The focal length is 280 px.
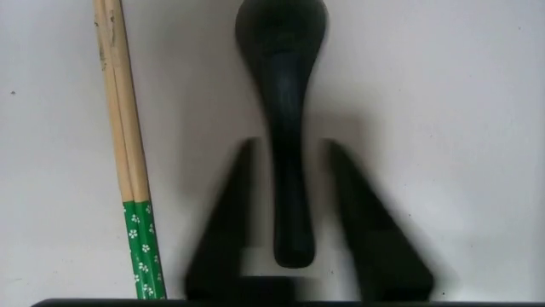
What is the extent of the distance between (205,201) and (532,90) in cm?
18.7

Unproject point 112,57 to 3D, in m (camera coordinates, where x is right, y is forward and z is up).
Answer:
(-0.090, 0.156, 0.055)

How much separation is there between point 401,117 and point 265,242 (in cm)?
10.3

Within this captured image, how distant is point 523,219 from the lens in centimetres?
14.6

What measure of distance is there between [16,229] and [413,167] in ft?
0.764

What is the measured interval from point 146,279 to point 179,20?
152 mm

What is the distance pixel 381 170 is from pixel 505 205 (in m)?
0.066

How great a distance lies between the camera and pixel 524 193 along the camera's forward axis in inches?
5.70

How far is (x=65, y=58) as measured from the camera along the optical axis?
0.159 meters

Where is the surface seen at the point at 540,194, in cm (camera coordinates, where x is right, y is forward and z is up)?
(14.3, 14.5, -2.2)

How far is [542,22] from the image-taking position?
5.50 inches

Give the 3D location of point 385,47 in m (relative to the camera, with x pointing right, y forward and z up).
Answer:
(0.061, 0.147, 0.057)

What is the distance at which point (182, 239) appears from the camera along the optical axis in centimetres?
17.1

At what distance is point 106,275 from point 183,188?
0.072m

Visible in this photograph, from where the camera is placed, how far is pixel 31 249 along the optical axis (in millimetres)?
164

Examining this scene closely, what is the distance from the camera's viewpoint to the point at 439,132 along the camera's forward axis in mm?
148

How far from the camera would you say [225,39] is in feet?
0.512

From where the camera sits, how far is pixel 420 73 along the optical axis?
0.146 meters
